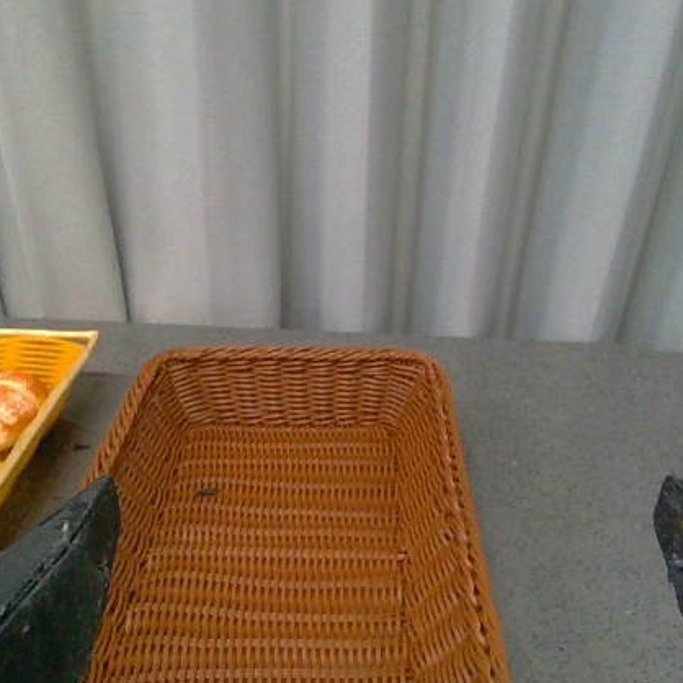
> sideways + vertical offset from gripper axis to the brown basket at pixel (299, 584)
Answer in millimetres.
22 left, then 261 down
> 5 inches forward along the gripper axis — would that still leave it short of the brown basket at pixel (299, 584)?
yes
